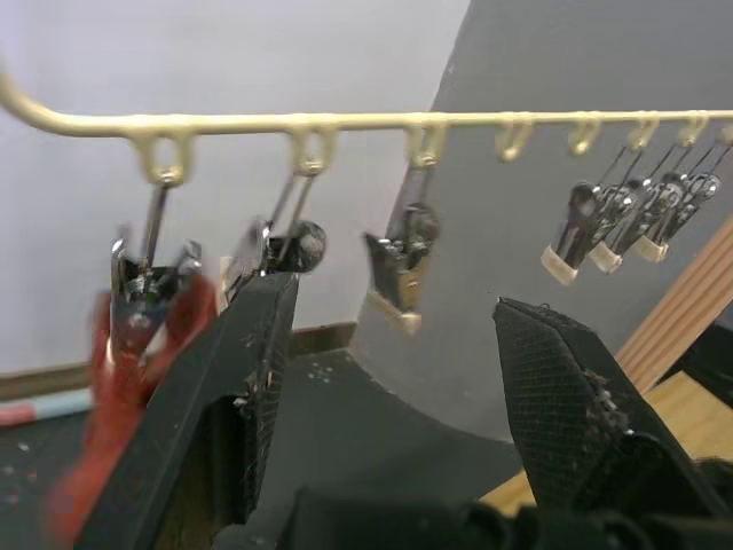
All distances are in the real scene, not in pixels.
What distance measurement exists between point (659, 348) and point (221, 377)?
0.55 meters

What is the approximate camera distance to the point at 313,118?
0.457 ft

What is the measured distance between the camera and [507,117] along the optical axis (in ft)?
0.56

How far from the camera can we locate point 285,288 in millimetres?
90

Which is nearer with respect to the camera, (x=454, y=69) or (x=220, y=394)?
(x=220, y=394)

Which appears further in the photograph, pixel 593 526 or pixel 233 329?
pixel 233 329

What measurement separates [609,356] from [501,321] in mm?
31

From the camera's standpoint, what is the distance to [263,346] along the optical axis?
0.07m

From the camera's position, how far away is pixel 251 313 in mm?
78

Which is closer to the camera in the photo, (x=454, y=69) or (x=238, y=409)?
(x=238, y=409)

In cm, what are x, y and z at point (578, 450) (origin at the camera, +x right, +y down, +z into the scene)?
(3.3, 2.7, 6.8)

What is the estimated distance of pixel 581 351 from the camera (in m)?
0.08

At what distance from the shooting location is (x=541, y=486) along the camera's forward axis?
76 millimetres

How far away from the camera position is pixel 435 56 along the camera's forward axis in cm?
76.8

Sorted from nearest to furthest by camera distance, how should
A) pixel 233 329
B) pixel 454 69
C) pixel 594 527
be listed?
pixel 594 527
pixel 233 329
pixel 454 69

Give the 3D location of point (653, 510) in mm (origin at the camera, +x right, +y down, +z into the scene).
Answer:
(41, 33, 63)

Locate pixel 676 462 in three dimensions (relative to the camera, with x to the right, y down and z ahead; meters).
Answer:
(0.043, 0.025, 0.061)

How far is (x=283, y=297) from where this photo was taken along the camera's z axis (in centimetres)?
8.7

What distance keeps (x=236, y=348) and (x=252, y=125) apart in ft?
0.28

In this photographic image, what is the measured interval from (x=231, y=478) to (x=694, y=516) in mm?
64

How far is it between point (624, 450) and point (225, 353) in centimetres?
6.0

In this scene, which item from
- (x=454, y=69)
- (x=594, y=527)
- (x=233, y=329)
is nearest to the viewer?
(x=594, y=527)
